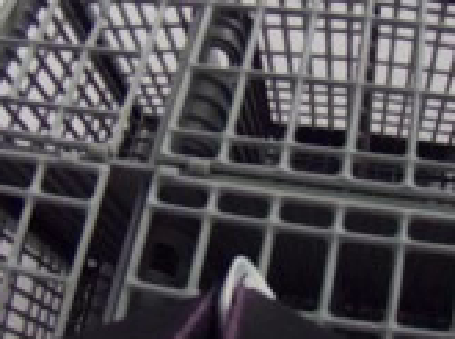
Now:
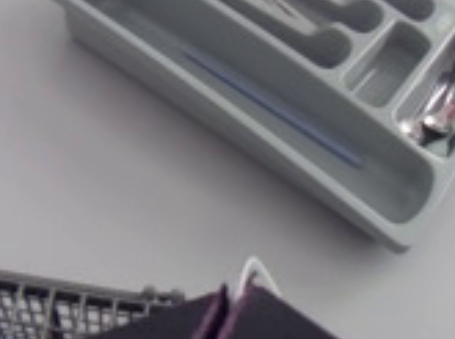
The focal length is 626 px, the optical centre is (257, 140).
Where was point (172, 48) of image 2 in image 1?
out of view
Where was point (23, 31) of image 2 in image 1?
out of view
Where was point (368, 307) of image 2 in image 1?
out of view
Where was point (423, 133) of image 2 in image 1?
out of view
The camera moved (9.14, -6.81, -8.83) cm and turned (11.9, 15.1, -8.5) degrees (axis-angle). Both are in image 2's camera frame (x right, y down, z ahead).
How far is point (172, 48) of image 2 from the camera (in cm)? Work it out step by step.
Match in image 1: out of view, so can't triangulate
Depth by eye ≈ 54.6 cm
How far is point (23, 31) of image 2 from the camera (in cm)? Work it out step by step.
Match in image 1: out of view, so can't triangulate
Depth by eye ≈ 52.7 cm
